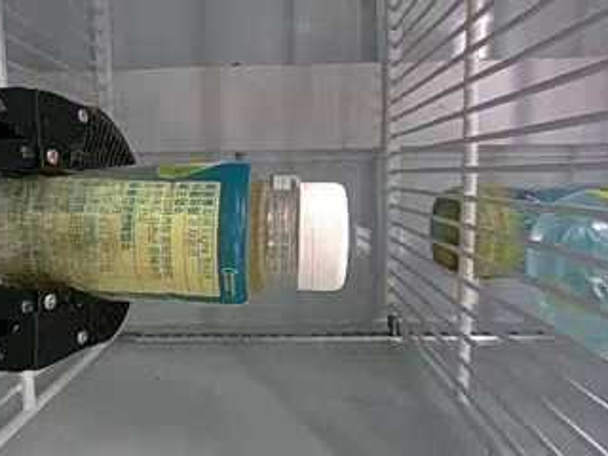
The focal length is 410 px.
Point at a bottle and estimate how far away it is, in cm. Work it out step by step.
Location: (168, 232)
Endpoints: (133, 168), (133, 297)
Span in pixels = 297 - 168 = 129 px
Physical span ≈ 4.8 cm
Distance from the camera = focal length * physical span / span in pixels = 410 * 4.8 / 129 = 15.3 cm
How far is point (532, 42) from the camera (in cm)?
41.6
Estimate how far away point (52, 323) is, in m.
0.13
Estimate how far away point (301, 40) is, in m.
0.41
